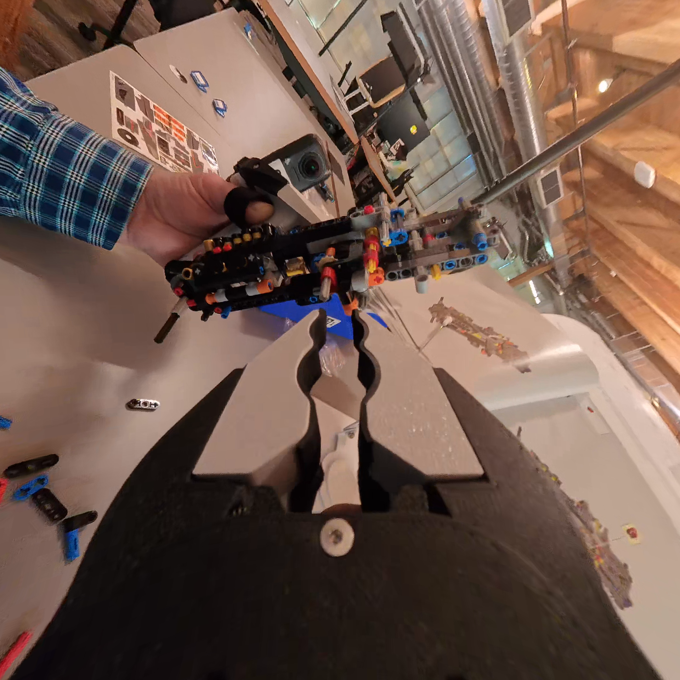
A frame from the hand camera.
The estimated depth of the surface at (669, 152) from the camera is 3123 mm.
The offset in depth of the surface at (530, 183) relative to the surface at (67, 286) is 4690 mm.
Measured from the camera, the closer of the surface at (51, 388) and the surface at (517, 462) is the surface at (517, 462).
As for the surface at (356, 437) and the surface at (455, 61), the farther away is the surface at (455, 61).
Measured in 3D, the distance from the surface at (455, 61) to the surface at (530, 183) is 2372 mm.
The Euclidean distance from the surface at (51, 388) to the surface at (67, 286) measures 92 mm.
